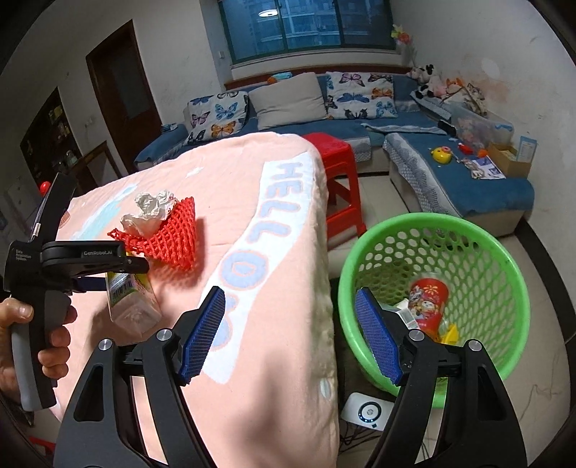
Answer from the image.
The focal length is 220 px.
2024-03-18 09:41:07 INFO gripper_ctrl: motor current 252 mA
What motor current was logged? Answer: The logged motor current was 252 mA.
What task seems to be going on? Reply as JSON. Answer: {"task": "clearing items off the table into the basket"}
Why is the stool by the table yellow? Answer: It isn't yellow; it's red.
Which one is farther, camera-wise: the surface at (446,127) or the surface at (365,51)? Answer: In terms of distance to the camera, between the surface at (446,127) and the surface at (365,51) the larger belongs to the surface at (365,51).
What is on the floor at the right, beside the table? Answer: A green plastic basket
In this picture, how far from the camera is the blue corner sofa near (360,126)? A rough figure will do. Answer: From the viewpoint of this photo, the blue corner sofa near (360,126) is 4 feet away.
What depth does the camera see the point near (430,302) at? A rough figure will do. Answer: From the viewpoint of this photo, the point near (430,302) is 1 foot away.
